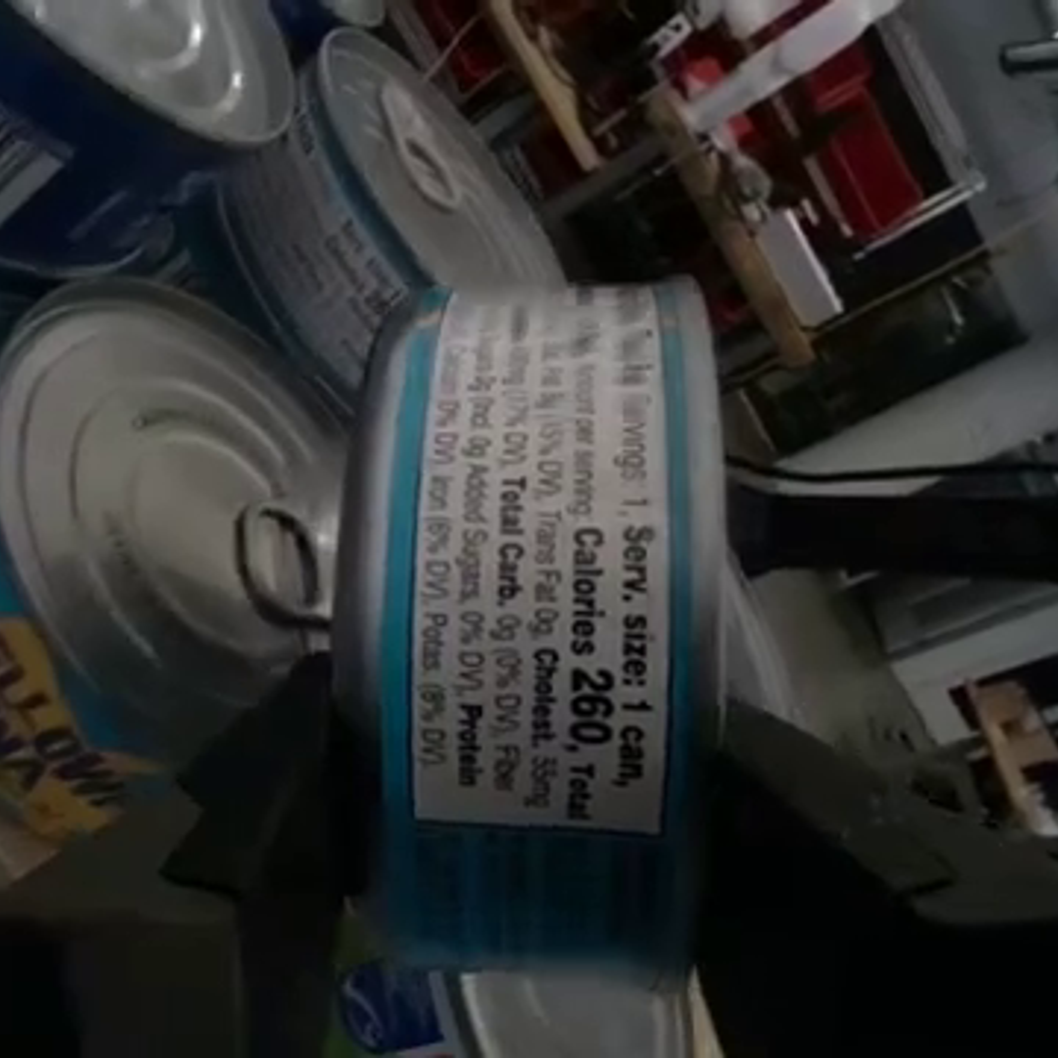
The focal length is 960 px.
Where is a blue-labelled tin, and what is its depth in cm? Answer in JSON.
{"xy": [533, 515], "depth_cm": 8.0}
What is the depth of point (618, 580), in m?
0.078
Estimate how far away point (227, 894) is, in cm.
5.8
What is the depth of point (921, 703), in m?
5.552
